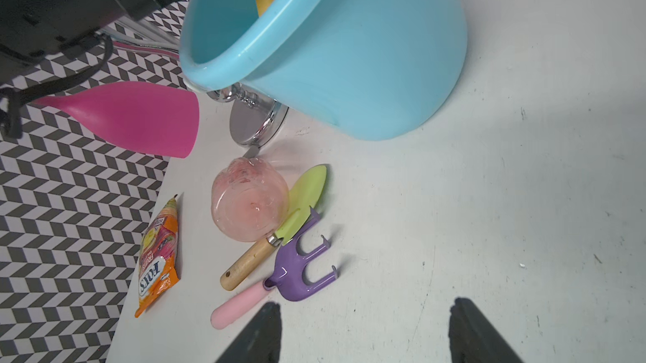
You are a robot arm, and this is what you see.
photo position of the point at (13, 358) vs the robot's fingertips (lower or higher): Lower.
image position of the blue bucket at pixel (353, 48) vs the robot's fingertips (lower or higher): Higher.
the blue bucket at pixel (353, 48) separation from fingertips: 0.13 meters.
